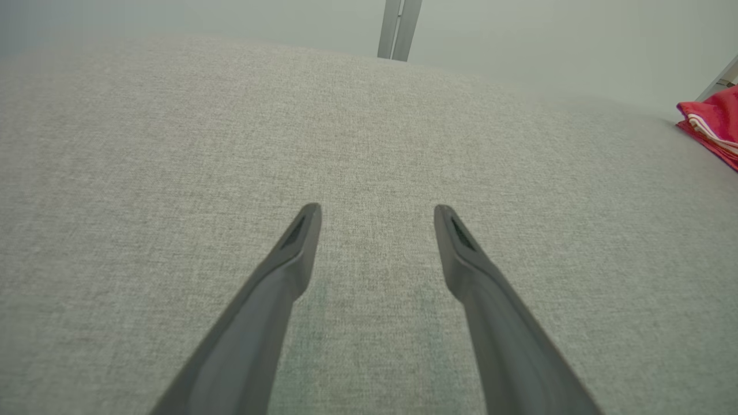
**distance camera pixel (218, 27)**
59.6 cm

**40 cm — is pixel (216, 50) closer than that to the camera? Answer yes or no.**
yes

**Which is farther out, pixel (478, 300) or pixel (211, 242)?**
pixel (211, 242)

**Is pixel (369, 108) nearer the camera than pixel (351, 276), or is it the reverse?**
pixel (351, 276)

